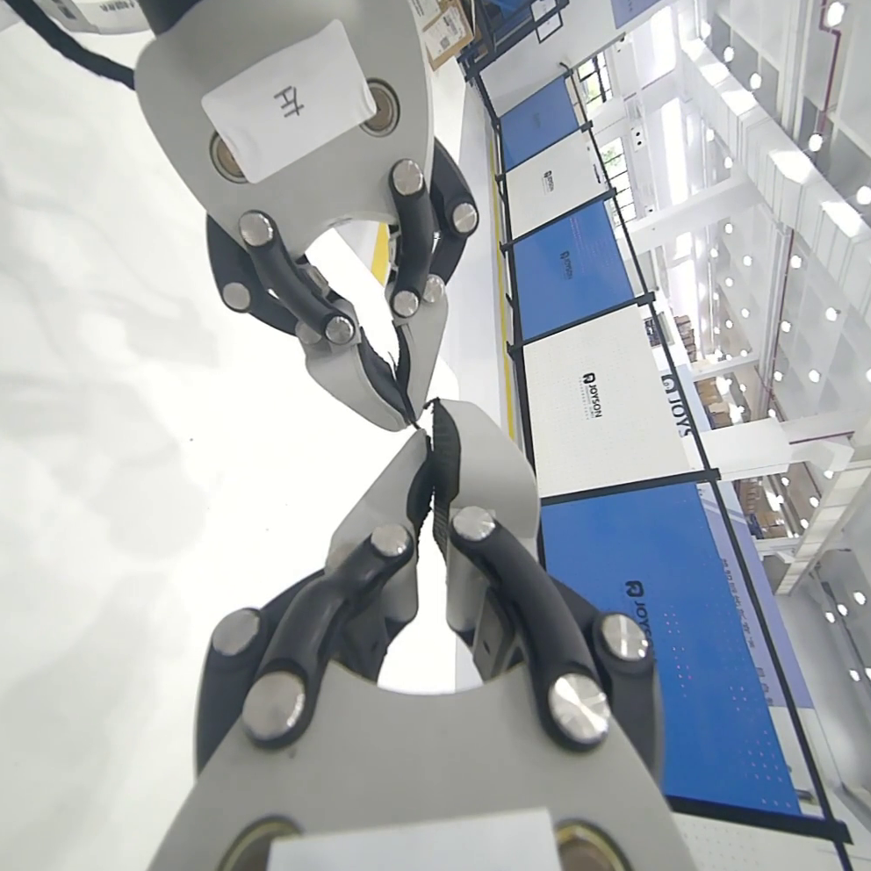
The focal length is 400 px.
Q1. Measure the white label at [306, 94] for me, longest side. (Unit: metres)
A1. 0.039 m

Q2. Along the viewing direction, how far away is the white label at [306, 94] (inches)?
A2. 3.9 in

